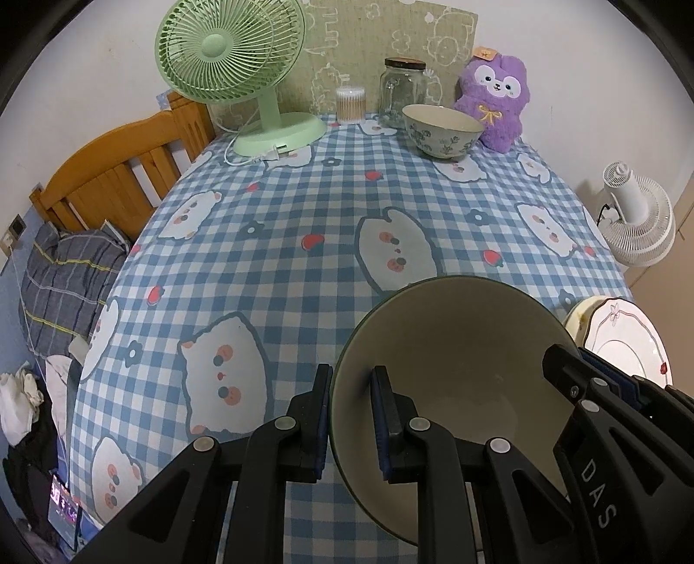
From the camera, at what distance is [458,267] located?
0.237m

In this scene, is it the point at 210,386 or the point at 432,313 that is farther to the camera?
the point at 210,386

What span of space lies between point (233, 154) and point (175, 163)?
29.6cm

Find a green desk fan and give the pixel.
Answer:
(234, 74)

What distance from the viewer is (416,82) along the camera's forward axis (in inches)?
12.73

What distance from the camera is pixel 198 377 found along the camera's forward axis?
186mm

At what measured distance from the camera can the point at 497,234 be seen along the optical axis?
0.858 feet

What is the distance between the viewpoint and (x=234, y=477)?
64 mm

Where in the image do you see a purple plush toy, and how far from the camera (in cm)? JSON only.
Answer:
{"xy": [495, 104], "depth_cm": 31.7}

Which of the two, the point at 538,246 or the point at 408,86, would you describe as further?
the point at 408,86

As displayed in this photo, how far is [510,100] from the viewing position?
0.992ft

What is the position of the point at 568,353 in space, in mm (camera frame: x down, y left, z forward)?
(24, -105, 95)

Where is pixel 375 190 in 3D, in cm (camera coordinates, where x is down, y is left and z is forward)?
(-13.5, -3.0, 30.0)

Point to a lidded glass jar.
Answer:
(401, 91)

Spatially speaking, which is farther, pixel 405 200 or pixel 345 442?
pixel 405 200

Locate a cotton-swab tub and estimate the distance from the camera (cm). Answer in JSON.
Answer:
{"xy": [350, 104], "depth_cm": 37.9}

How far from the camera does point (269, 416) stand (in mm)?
172

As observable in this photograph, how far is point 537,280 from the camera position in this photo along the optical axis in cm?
22.8

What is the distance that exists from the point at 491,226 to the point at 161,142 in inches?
27.25

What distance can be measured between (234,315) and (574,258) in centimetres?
38.9

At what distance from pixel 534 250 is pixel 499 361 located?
0.197 meters
